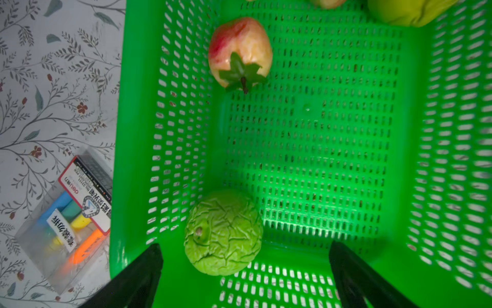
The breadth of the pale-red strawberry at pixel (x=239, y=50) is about 5.7 cm.
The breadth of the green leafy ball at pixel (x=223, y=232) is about 6.8 cm.
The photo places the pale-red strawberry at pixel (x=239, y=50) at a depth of 14.5 cm.
